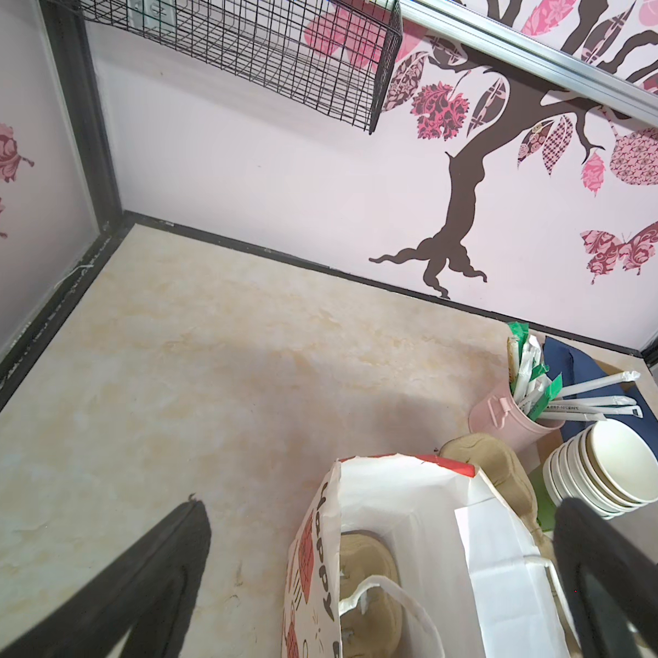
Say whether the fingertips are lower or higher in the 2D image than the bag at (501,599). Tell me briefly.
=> The fingertips are higher in the 2D image.
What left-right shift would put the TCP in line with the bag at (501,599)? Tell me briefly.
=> 3.2 in to the right, roughly.
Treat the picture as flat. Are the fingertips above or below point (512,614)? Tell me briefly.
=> The fingertips appear above point (512,614) in the picture.
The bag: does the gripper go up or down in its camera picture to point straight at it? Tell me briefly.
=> The gripper should go down.
